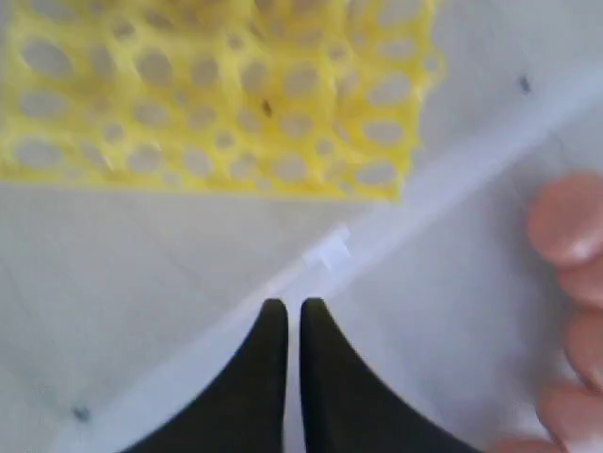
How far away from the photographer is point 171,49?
0.698 ft

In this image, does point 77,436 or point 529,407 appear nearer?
point 77,436

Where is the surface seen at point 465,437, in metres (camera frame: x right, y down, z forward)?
(0.106, 0.147, 0.301)

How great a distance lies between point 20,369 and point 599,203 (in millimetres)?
318

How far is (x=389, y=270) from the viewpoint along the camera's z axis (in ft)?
0.914

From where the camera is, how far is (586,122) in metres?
0.297

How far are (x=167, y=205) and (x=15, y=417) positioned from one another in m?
0.133

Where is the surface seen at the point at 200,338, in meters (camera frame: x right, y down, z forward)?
(-0.056, 0.073, 0.259)

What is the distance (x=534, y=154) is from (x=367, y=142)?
119 mm

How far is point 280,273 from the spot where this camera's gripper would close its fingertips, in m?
0.146

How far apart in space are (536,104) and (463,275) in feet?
0.377

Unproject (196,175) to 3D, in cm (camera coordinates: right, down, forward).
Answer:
(-5.4, -1.7, 24.0)

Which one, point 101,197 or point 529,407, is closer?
point 101,197

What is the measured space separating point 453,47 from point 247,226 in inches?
6.32

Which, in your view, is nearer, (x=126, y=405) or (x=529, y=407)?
(x=126, y=405)

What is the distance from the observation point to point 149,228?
9.75 inches

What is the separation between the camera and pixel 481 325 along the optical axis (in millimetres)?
295

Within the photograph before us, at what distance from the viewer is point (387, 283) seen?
0.916 feet

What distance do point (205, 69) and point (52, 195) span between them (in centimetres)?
10.1

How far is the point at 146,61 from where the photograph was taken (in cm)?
22.8

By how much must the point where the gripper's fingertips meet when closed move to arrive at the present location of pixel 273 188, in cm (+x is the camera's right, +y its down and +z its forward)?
(-1.4, -4.2, 12.8)

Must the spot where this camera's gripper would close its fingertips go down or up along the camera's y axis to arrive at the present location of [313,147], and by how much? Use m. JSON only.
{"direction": "up", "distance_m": 0.062}

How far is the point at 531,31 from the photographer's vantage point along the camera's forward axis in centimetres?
28.6

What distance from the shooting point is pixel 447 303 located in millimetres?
288

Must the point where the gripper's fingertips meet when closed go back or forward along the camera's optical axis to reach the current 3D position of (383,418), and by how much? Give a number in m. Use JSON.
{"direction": "back", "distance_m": 0.051}
